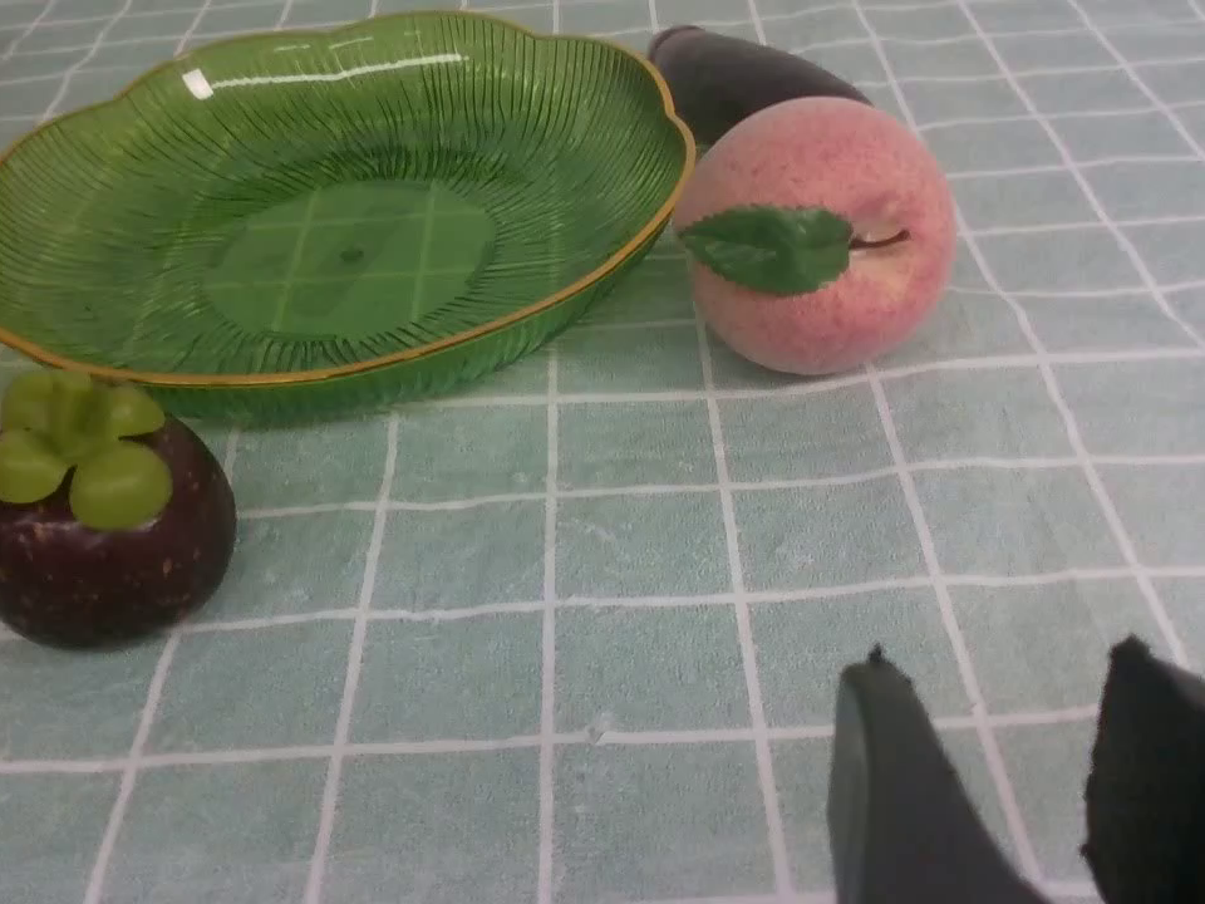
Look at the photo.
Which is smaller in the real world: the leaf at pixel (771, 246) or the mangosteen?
leaf

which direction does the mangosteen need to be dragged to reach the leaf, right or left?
right

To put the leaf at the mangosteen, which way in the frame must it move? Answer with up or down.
down

